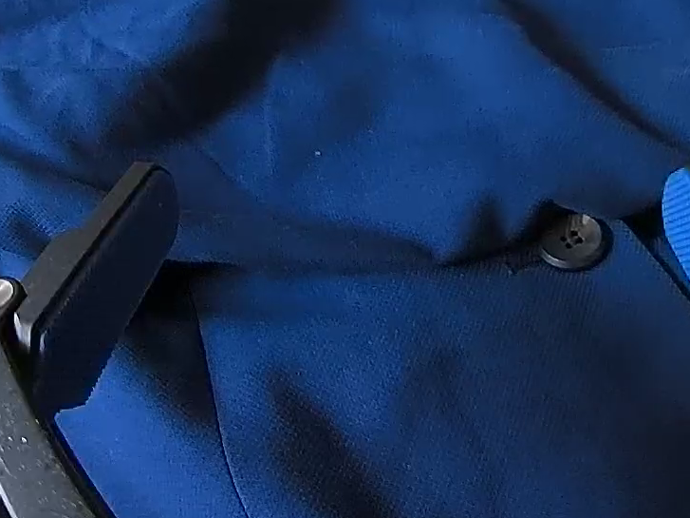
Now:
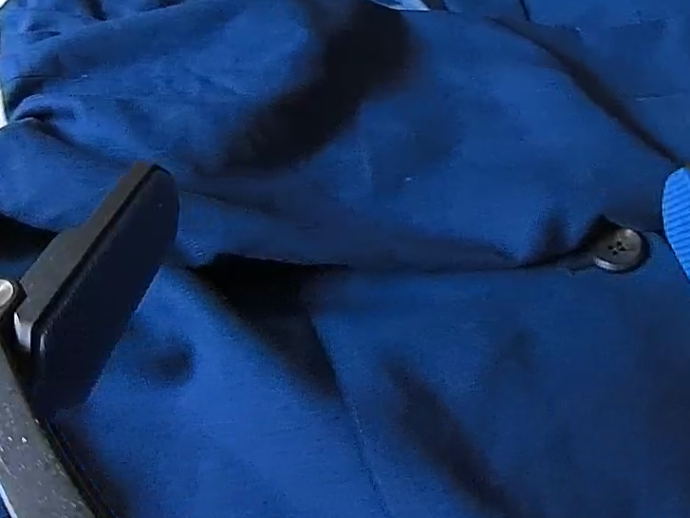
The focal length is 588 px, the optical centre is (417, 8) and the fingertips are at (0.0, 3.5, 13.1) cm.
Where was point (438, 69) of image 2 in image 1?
[368, 21]
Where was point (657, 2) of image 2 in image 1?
out of view
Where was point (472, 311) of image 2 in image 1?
[388, 319]
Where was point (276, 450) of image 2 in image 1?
[158, 479]
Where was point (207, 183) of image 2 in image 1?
[86, 166]
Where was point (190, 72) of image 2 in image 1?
[85, 36]
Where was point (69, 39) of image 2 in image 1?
out of view
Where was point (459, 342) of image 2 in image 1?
[367, 359]
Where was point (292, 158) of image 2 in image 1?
[189, 131]
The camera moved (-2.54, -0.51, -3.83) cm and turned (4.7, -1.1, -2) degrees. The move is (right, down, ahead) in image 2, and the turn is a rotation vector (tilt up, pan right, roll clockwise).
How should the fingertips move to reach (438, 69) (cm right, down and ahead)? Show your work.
Same point in image 1: (368, 21)
Lens distortion: small
Corrected for the turn = (368, 21) rotated by (-4.7, 1.1, 2) degrees = (378, 68)
Parallax in x = 378 − 438 = -60 px
Pixels from centre = 378 − 417 = -39 px
Depth = (focal length × move right − pixels from centre × move ahead) / parallax = (588 × (-2.54) − (-39) × (-3.83)) / (-60) = (-1493.52 − 149.37) / (-60) = -1642.89 / (-60) = 27.4 cm
Right of the camera = (x − centre x) × depth / focal length = (438 − 417) × 27.4 / 588 = 1.0 cm
Down from the camera = (y − centre y) × depth / focal length = (69 − 8) × 27.4 / 588 = 2.8 cm
Offset = (right, down, depth) − fingertips = (1.0, 2.8, 27.4) − (0.0, 3.5, 13.1) = (1.0, -0.7, 14.3) cm
If I closed now, would that point be between the fingertips? no
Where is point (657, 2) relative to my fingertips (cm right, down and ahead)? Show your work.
Same point in image 1: out of view, so can't triangulate
Depth ≈ 32.1 cm
Right of the camera ≈ 13.9 cm
Down from the camera ≈ -0.4 cm
Offset = (right, down, depth) − fingertips = (13.9, -0.4, 32.1) − (0.0, 3.5, 13.1) = (13.9, -3.9, 19.0) cm
If I closed now, would that point be between the fingertips? no
